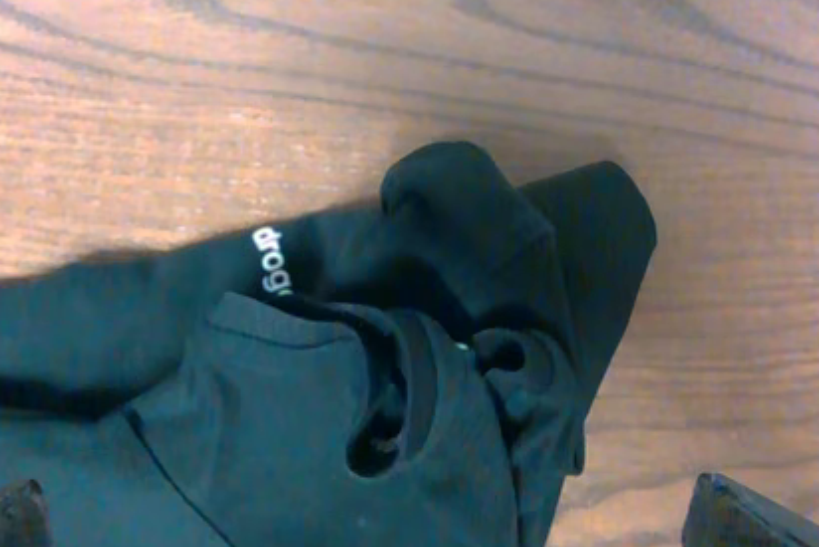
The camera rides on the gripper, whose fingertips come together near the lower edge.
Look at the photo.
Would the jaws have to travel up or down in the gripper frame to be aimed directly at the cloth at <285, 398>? You'd move down.
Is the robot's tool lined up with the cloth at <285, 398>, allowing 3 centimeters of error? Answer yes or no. No.
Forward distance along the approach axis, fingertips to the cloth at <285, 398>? Looks like 15.0 centimeters.
